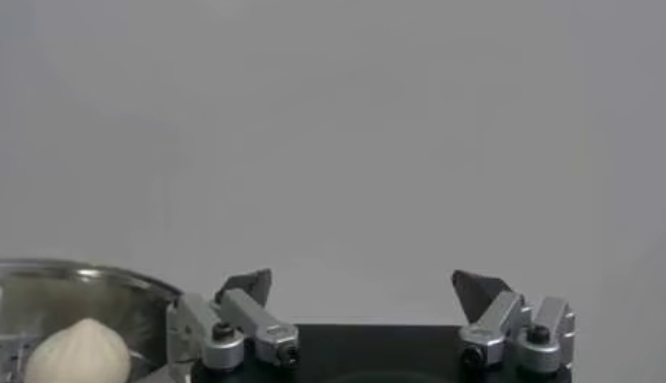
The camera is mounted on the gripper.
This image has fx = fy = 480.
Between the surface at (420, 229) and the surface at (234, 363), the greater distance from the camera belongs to the surface at (420, 229).
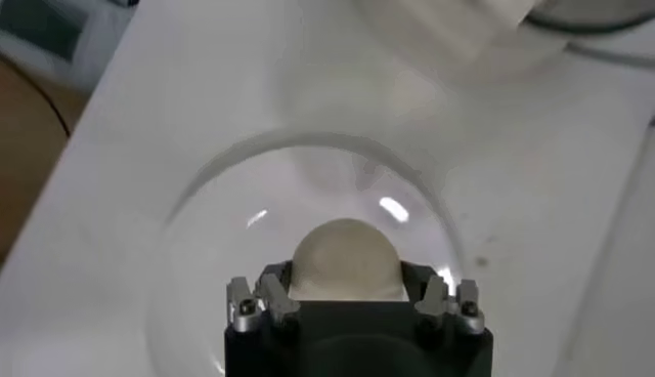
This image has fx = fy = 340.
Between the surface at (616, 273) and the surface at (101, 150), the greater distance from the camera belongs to the surface at (616, 273).
